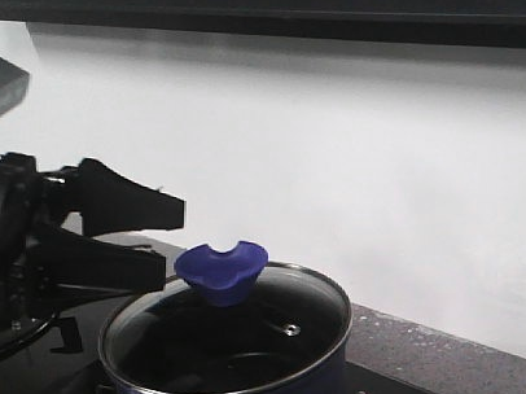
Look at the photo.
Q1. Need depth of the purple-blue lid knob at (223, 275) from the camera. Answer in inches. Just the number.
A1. 16.0

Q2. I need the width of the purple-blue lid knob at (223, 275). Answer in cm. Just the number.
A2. 4.9

